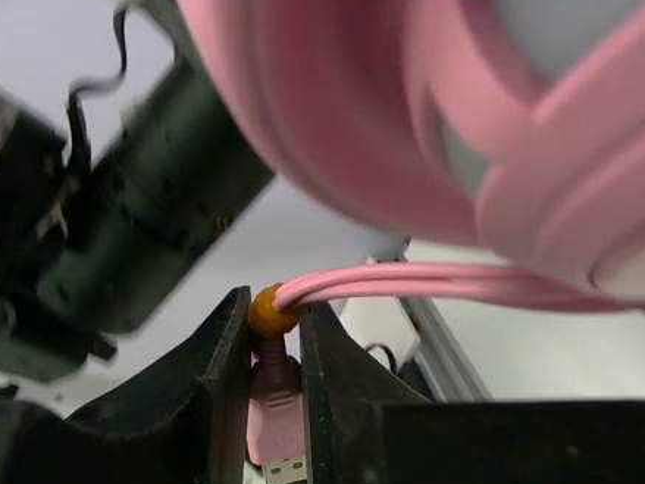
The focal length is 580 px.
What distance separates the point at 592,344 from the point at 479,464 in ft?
1.168

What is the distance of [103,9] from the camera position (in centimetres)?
52.7

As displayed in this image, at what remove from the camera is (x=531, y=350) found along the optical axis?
400mm

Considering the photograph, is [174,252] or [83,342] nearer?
[174,252]

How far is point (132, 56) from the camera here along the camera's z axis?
0.568 metres

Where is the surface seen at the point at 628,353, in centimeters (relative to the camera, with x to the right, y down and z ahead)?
(16.7, 6.1, 32.5)

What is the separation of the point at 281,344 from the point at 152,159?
96 mm

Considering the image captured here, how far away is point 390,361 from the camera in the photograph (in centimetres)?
57.3

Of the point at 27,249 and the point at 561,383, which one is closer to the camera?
the point at 27,249

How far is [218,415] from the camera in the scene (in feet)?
0.262

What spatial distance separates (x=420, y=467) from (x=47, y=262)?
0.213m

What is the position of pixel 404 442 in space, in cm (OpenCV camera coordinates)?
(0.5, 1.1, 3.3)

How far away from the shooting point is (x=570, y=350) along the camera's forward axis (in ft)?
1.199

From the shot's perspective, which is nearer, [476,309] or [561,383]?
[561,383]

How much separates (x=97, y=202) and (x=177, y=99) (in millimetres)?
48

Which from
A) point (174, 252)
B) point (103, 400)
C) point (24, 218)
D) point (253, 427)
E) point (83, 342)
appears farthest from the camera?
point (83, 342)

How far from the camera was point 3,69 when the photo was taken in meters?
0.535

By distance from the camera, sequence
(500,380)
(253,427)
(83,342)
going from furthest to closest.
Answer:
(500,380), (83,342), (253,427)

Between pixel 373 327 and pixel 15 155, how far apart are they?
19.27 inches

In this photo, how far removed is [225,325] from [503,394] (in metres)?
0.344

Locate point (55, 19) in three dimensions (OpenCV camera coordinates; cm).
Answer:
(-24.9, -20.7, 52.3)

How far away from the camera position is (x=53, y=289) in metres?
0.214

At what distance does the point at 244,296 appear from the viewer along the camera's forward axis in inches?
5.41
